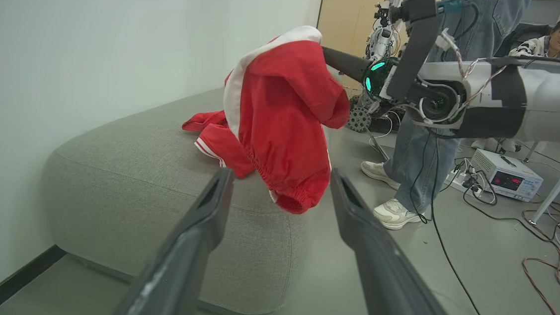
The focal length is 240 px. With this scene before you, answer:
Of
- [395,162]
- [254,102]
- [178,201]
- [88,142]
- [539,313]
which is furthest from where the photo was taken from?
[395,162]

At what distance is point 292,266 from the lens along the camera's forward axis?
0.424 metres

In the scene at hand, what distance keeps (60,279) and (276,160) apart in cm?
63.5

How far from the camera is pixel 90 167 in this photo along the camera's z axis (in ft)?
1.413

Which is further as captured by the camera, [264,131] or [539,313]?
[539,313]

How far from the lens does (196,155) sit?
1.551ft

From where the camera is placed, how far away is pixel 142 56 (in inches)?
26.61

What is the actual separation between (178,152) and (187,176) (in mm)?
70

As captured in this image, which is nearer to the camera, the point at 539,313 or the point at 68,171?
the point at 68,171

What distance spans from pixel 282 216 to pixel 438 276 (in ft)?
2.136

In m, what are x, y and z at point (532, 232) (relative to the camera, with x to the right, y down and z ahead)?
(1.152, 0.341, 1.015)

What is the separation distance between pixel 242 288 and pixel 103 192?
30.5 centimetres

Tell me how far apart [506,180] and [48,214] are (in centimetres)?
186.2

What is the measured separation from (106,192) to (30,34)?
32.5 cm

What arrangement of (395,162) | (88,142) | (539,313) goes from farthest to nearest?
(395,162) > (539,313) > (88,142)

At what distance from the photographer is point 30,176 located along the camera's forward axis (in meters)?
0.472

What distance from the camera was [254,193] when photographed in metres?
0.422

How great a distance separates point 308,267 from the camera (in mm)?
701

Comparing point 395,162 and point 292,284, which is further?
point 395,162

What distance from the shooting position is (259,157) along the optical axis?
285 millimetres

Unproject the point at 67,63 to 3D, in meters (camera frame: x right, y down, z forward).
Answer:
(-0.449, -0.200, 0.490)

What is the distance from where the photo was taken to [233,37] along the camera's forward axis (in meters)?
1.124

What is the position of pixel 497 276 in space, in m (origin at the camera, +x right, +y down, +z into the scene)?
(0.735, 0.402, 0.754)
